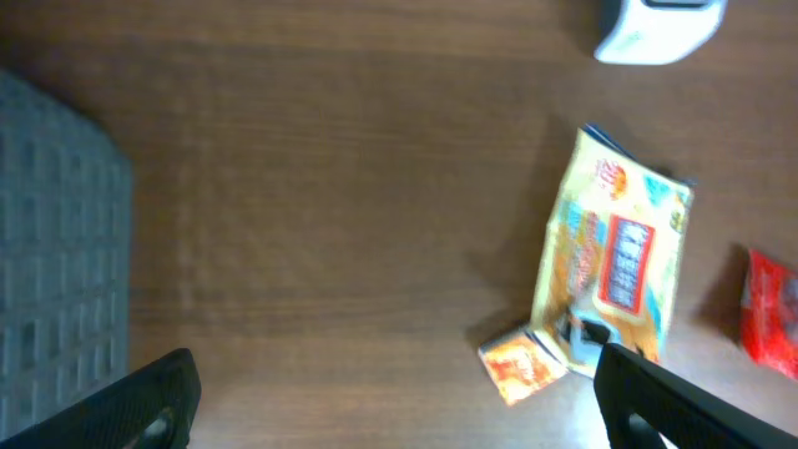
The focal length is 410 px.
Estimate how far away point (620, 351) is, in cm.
8.8
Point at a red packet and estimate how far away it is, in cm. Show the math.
Location: (768, 326)
Edge pixels: (769, 260), (769, 366)
Size in pixels = 366 - 260 = 106 px
Real size ≈ 10.5 cm
Distance from the camera = focal length × real size / size in pixels = 410 × 10.5 / 106 = 40.6 cm
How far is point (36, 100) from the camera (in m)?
0.253
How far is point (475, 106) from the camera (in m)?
0.405
